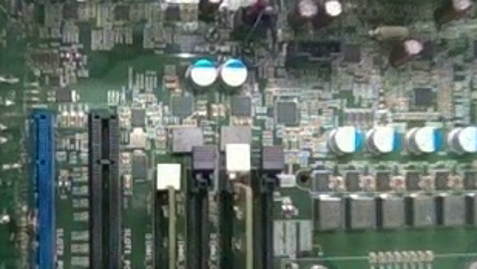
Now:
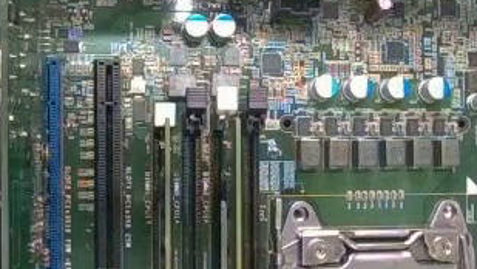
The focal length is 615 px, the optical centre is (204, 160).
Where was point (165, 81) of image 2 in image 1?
[169, 133]
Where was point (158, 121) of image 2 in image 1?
[160, 184]
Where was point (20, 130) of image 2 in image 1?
[1, 215]
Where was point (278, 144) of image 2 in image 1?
[294, 202]
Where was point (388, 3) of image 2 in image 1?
[417, 47]
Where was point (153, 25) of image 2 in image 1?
[155, 71]
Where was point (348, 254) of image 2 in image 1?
out of view
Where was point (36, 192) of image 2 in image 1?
out of view
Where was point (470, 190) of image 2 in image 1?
out of view
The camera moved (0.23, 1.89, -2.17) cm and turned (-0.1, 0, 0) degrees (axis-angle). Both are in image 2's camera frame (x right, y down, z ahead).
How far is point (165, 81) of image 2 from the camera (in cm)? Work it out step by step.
Match in image 1: (169, 133)
Lens distortion: small
With the camera's turn undone = (169, 133) rotated by (0.1, 0, 0) degrees = (169, 132)
Disparity in y = 132 - 81 = 51 px
Pixels from centre = 132 - 160 = -28 px
Depth = (focal length * move down - pixels from centre * move ahead) / disparity = (615 * 1.89 - (-28) * (-2.17)) / 51 = (1162.35 - 60.76) / 51 = 1101.59 / 51 = 21.6 cm
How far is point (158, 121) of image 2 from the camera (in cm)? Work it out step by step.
Match in image 1: (160, 184)
Lens distortion: small
With the camera's turn undone = (160, 184) rotated by (0.1, 0, 0) degrees = (160, 183)
Disparity in y = 183 - 121 = 62 px
Pixels from centre = 183 - 160 = 23 px
Depth = (focal length * move down - pixels from centre * move ahead) / disparity = (615 * 1.89 - 23 * (-2.17)) / 62 = (1162.35 - (-49.91)) / 62 = 1212.26 / 62 = 19.6 cm
